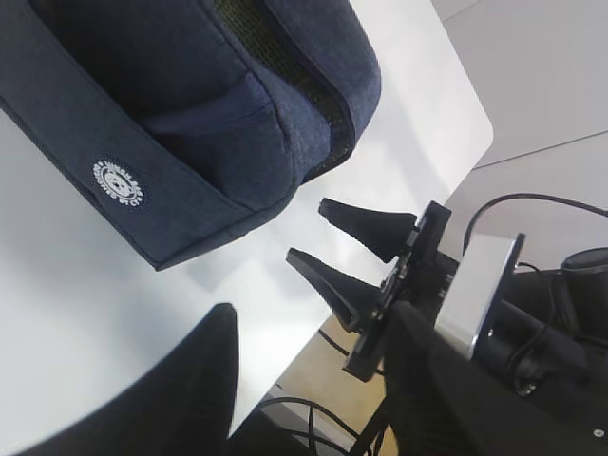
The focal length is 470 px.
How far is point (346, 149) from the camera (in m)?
0.297
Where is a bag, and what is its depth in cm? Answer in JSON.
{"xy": [190, 123], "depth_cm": 23.5}
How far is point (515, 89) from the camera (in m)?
1.146
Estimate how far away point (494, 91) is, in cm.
118.0
